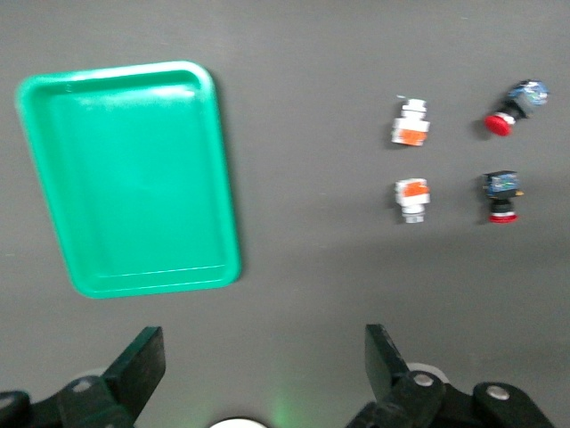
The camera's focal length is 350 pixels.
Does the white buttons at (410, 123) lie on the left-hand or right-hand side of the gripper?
Right.
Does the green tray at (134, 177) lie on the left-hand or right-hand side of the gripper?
Left.
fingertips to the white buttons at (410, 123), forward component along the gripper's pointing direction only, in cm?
33.3 cm.
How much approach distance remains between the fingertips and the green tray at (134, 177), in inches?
14.4 in.
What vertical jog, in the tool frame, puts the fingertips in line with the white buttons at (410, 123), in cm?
16.6 cm up.
